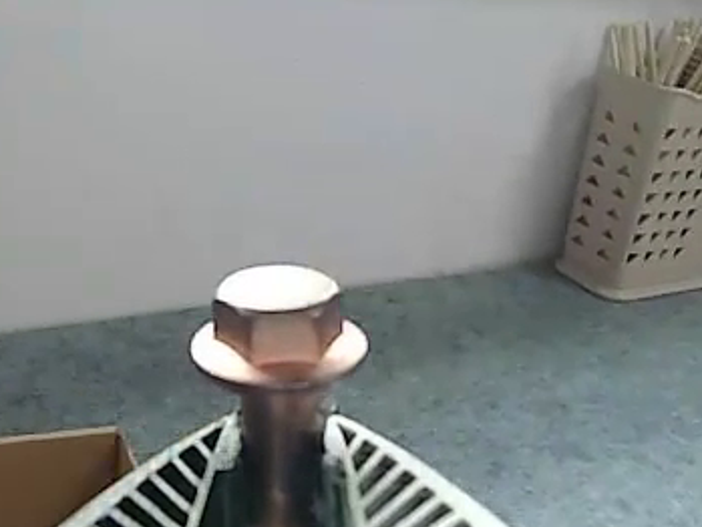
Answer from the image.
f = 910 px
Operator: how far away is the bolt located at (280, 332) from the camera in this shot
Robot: 10.3 centimetres.
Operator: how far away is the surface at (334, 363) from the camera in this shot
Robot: 10.6 centimetres.
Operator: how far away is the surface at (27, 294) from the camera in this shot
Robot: 50.7 centimetres.
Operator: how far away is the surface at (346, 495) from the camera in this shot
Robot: 10.4 centimetres.
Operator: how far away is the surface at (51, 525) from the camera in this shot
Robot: 36.5 centimetres.
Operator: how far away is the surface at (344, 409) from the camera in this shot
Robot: 49.2 centimetres.
